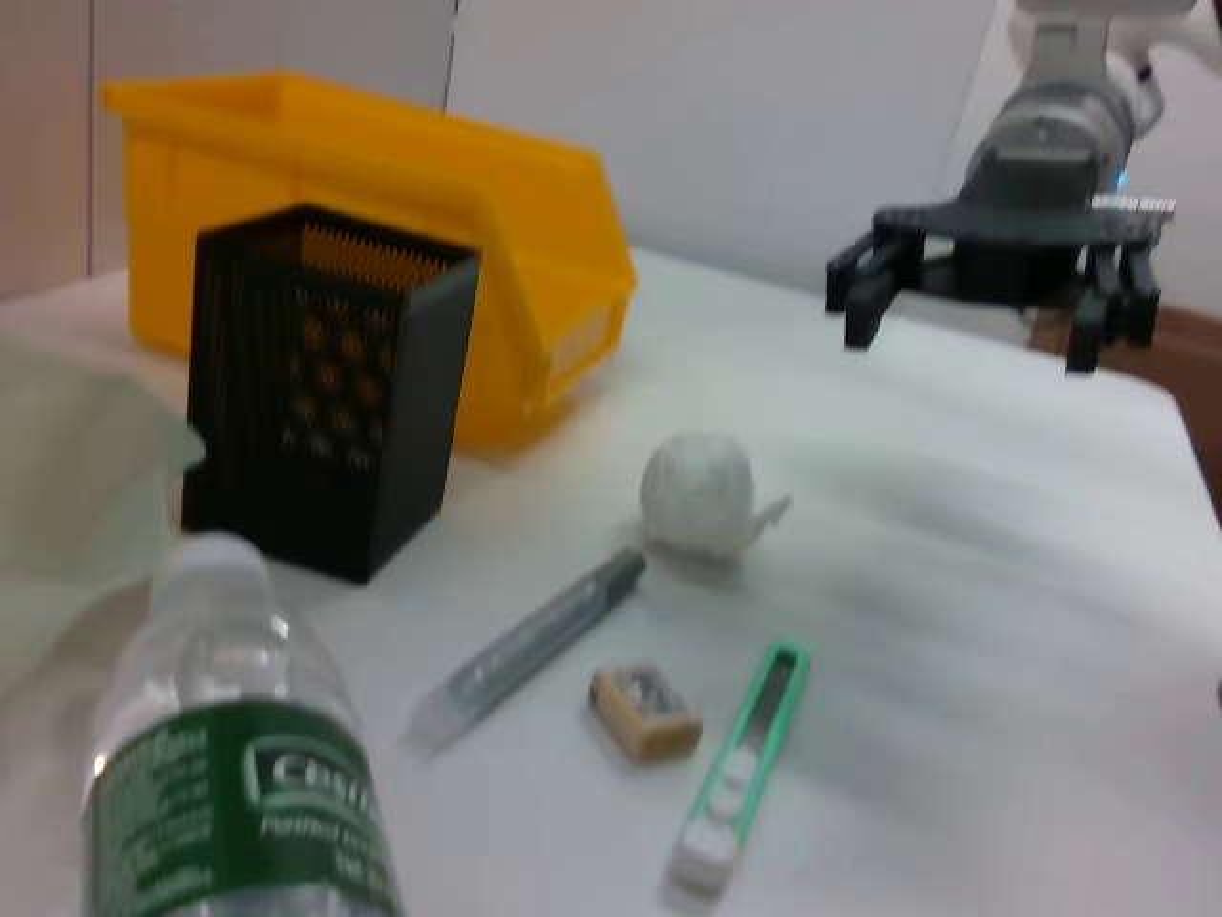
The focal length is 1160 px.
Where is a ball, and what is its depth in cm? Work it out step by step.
Position in the image: (695, 490)
Edges: (653, 452), (747, 549)
Size in pixels = sqrt((747 - 653)**2 + (549 - 452)**2) = 135 px
True size ~ 5.3 cm
Distance = focal length * true size / size in pixels = 1160 * 5.3 / 135 = 45.5 cm
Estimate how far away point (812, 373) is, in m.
0.713
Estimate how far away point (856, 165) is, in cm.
88.3
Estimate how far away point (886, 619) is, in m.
0.451
